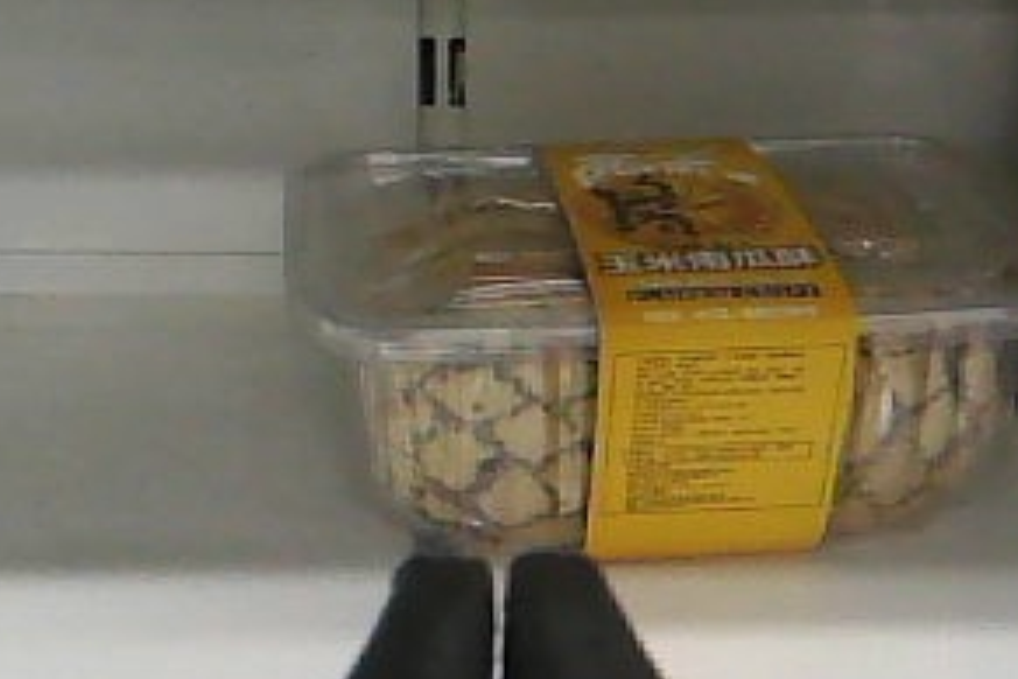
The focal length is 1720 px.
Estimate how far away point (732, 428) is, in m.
0.491
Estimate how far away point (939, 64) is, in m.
0.670
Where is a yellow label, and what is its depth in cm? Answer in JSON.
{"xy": [725, 302], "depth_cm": 47.8}
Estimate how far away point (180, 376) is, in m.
0.639
